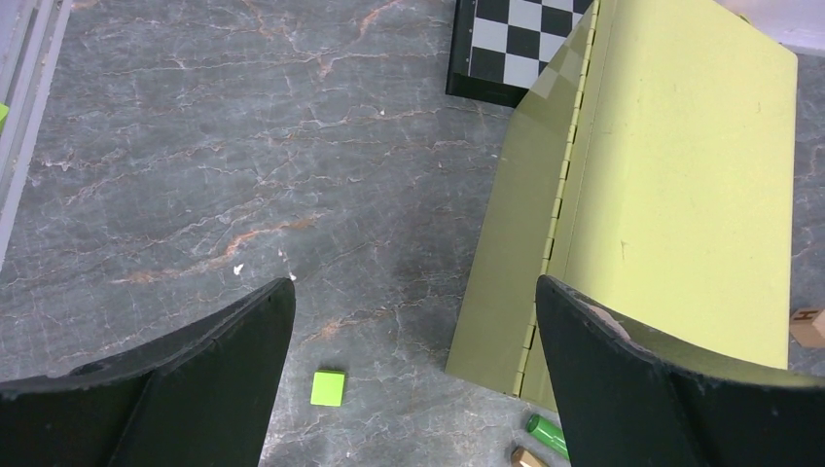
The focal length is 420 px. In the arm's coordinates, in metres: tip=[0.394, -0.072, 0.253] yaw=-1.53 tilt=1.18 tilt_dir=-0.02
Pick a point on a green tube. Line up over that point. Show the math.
Green tube: at (545, 432)
Spot straight below the gripper: (377, 331)
Error right in the image ≈ 0.149 m
Error up in the image ≈ -0.087 m
Image right, in the arm's axes = (cos(yaw), sin(yaw)) = (cos(-1.53), sin(-1.53)) = (0.041, -0.999)
Image up, in the arm's axes = (-sin(yaw), cos(yaw)) = (0.999, 0.041)
Move = error right * image right + error up * image up = 0.149 * (0.041, -0.999) + (-0.087) * (0.999, 0.041) = (-0.081, -0.152) m
New position = tip + move = (0.394, -0.072) + (-0.081, -0.152) = (0.313, -0.224) m
Distance to move = sqrt((-0.081)^2 + (-0.152)^2) = 0.172 m
Lined up before moving (within 0.02 m)? 0.172 >= 0.02, so no
